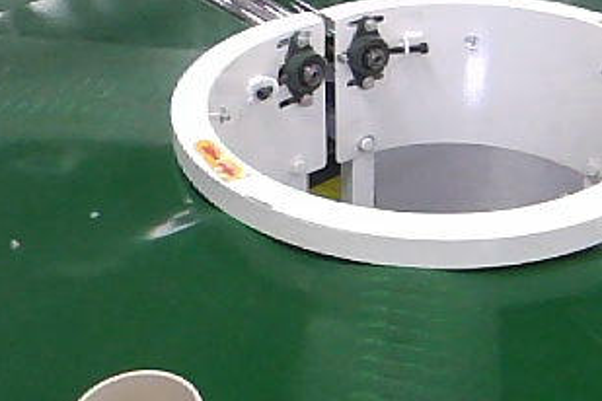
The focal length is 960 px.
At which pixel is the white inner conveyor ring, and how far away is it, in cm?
(404, 129), 142.7 cm
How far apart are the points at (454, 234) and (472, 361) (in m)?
0.126
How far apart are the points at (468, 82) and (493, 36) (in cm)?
8.5
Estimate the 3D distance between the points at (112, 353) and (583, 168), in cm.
78.5
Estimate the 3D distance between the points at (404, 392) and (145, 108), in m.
0.551
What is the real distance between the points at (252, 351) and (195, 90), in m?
0.410
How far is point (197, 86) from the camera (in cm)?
111.1
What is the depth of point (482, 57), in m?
1.380
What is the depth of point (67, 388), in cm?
73.6
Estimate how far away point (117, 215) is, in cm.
95.2
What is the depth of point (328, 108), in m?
1.378
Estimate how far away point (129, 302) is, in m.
0.827
